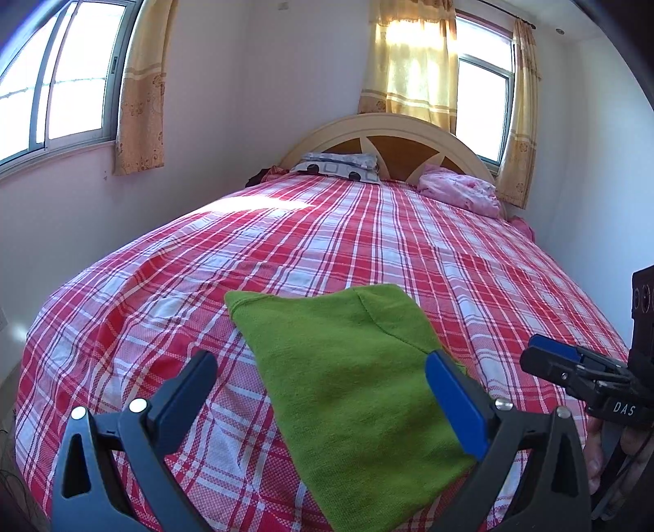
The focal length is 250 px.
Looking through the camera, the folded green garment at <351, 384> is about 19.5 cm away.
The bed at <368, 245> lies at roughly 56.8 cm from the camera.
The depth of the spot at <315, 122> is 167.7 cm.
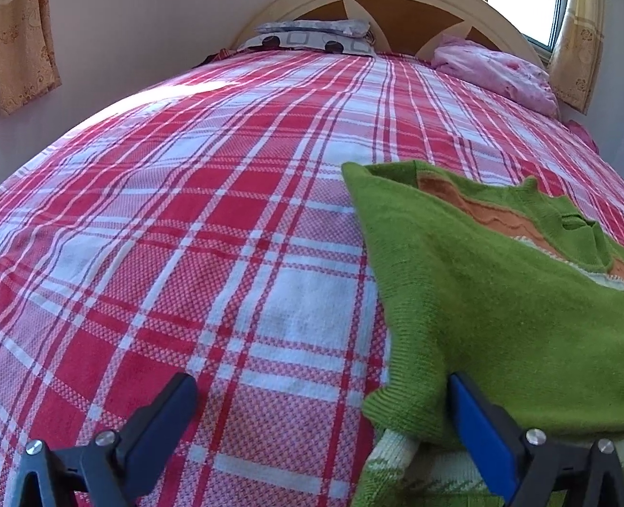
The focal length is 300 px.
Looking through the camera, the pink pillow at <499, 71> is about 84.1 cm away.
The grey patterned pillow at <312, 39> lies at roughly 102.3 cm from the camera.
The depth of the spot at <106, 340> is 11.5 cm.
